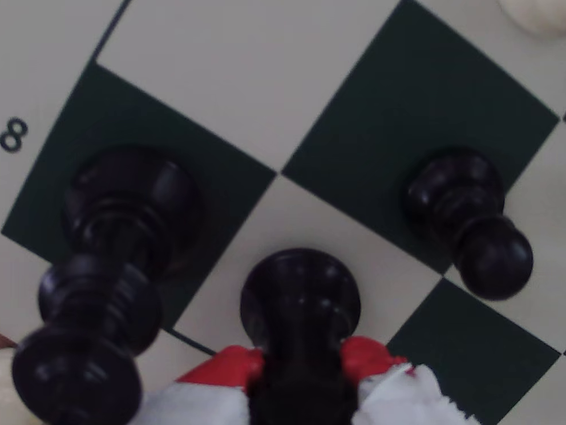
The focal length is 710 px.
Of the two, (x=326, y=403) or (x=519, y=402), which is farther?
(x=519, y=402)

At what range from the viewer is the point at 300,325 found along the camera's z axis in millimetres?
110

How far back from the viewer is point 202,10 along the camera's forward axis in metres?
0.11

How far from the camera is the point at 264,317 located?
11.5 cm

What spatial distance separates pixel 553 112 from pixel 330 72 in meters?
0.04

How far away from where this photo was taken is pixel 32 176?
115 millimetres

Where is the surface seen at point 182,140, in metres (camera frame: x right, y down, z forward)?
(-0.016, -0.012, 0.115)

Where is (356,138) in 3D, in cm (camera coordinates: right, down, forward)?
(1.2, -1.2, 11.6)

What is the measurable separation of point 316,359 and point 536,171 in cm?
5.3

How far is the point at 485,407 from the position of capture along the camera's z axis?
143mm

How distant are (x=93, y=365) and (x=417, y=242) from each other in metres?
0.07

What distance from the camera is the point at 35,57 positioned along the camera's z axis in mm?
107

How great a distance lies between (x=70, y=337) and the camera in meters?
0.07

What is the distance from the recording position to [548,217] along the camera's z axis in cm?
12.5

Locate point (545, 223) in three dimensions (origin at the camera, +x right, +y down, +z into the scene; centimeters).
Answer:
(5.0, 0.2, 12.5)

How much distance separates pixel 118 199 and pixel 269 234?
0.03m

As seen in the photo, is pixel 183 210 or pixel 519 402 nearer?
pixel 183 210

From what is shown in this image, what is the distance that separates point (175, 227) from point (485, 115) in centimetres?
5.5

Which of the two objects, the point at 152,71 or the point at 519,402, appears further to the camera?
the point at 519,402

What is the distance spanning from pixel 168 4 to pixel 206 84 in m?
0.01

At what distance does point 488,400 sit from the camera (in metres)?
0.14
